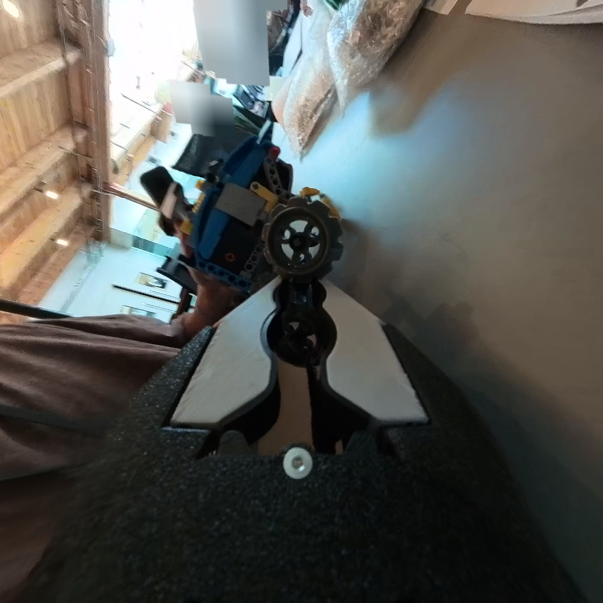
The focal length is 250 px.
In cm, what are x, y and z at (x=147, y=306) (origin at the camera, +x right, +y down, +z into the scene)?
(-304.1, 10.8, 498.4)

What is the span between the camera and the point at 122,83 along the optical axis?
4.590 meters

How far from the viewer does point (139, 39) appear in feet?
14.285

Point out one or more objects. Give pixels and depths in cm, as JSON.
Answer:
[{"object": "toothed wheel", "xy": [303, 241], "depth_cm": 12.3}]

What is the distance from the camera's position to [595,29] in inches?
3.67

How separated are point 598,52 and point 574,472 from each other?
14.0 cm

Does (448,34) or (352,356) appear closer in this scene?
(352,356)

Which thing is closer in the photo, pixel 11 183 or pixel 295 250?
pixel 295 250

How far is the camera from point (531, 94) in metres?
0.107

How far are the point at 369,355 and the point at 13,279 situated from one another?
5.894 metres

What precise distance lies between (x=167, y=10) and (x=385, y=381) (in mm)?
6936

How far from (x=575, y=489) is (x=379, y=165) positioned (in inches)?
7.95

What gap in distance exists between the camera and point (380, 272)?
157mm

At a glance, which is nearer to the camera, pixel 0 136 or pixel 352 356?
pixel 352 356

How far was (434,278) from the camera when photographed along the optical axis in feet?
0.401

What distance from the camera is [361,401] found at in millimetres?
68

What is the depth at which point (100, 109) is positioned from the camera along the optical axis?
425.7cm

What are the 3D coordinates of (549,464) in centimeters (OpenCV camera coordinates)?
(7.0, 4.6, 7.1)
